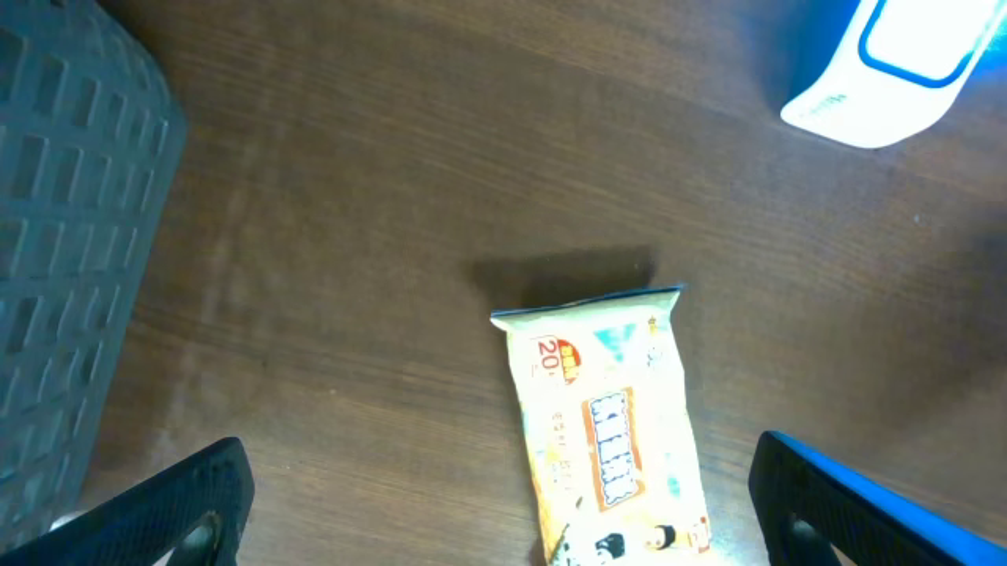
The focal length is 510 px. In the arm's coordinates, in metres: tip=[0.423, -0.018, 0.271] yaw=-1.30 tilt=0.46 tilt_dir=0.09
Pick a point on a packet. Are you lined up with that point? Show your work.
Packet: pixel (592, 352)
Spot straight below the gripper: (469, 326)
Offset right in the picture ≈ 0.082 m
Offset up in the picture ≈ -0.014 m
Picture right, in the arm's axes = (cos(yaw), sin(yaw)) = (cos(-1.30), sin(-1.30)) = (0.267, -0.964)
Picture up, in the arm's axes = (-sin(yaw), cos(yaw)) = (0.964, 0.267)
Move = offset right × picture right + offset up × picture up = 0.082 × (0.267, -0.964) + (-0.014) × (0.964, 0.267) = (0.008, -0.083) m
Goal = tip + move = (0.423, -0.018) + (0.008, -0.083) = (0.431, -0.101) m
Length of the move = √(0.008² + (-0.083)²) = 0.083 m
Lined up (within 0.02 m)? 0.083 ≥ 0.02, so no
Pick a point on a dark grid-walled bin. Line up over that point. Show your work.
Dark grid-walled bin: pixel (92, 123)
Spot straight below the gripper: (469, 326)
Offset right in the picture ≈ -0.183 m
Offset up in the picture ≈ 0.108 m
Picture right, in the arm's axes = (cos(yaw), sin(yaw)) = (cos(-1.30), sin(-1.30)) = (0.267, -0.964)
Picture up, in the arm's axes = (-sin(yaw), cos(yaw)) = (0.964, 0.267)
Move = offset right × picture right + offset up × picture up = -0.183 × (0.267, -0.964) + 0.108 × (0.964, 0.267) = (0.055, 0.205) m
Goal = tip + move = (0.423, -0.018) + (0.055, 0.205) = (0.478, 0.187) m
Length of the move = √(0.055² + 0.205²) = 0.212 m
Lined up already (within 0.02 m)? 0.212 ≥ 0.02, so no
